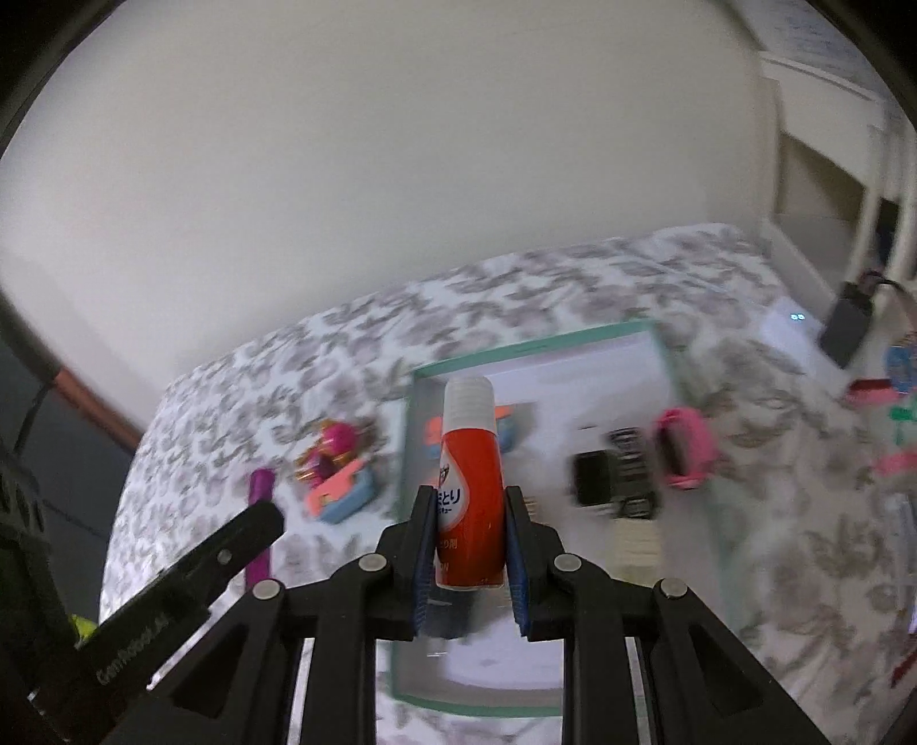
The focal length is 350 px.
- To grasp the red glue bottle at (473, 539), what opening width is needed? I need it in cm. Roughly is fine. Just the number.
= 2
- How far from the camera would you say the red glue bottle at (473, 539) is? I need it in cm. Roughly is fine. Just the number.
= 10
